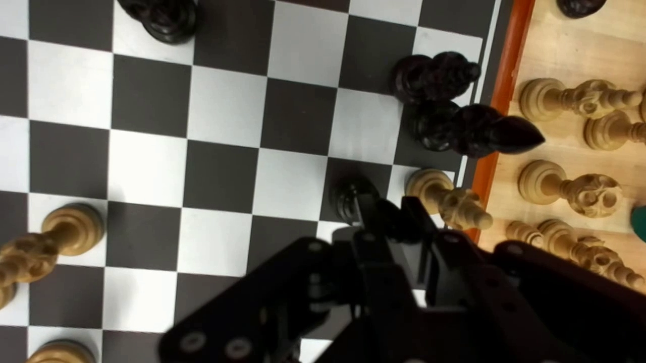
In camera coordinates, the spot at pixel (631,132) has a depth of 234 millimetres.
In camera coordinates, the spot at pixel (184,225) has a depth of 216 millimetres.
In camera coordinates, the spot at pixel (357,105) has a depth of 214 millimetres.
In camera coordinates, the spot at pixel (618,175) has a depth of 266 millimetres.
